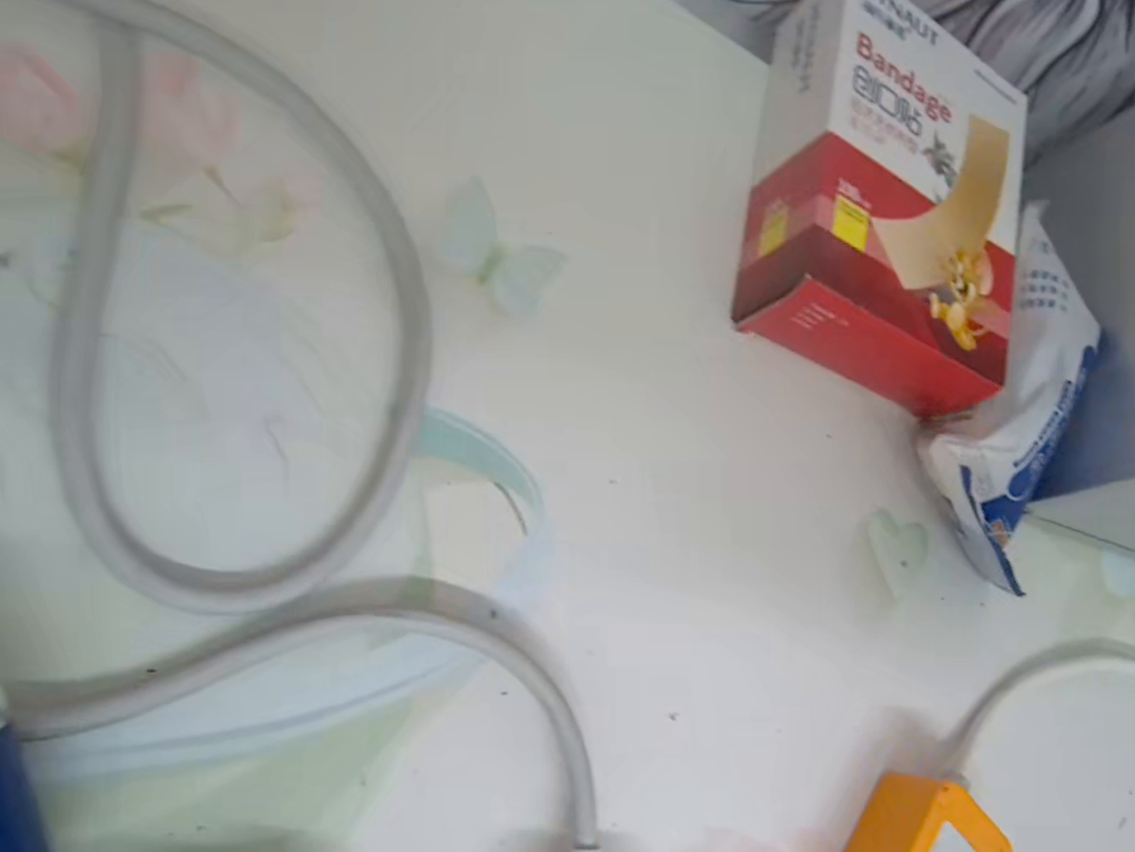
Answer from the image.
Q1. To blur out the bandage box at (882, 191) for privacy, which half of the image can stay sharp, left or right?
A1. Left.

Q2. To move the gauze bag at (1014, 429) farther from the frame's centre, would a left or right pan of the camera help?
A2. Left.

